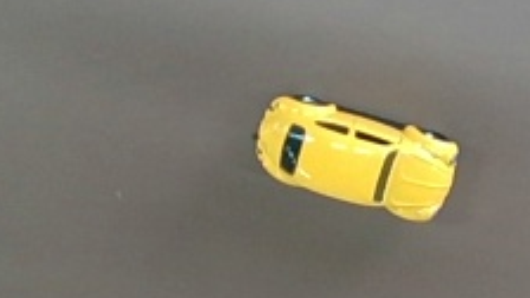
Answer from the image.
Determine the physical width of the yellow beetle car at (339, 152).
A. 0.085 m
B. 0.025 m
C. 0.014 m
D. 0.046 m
D.

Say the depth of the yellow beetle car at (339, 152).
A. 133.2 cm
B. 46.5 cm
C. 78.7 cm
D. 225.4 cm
B.

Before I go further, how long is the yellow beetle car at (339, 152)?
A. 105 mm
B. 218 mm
A.

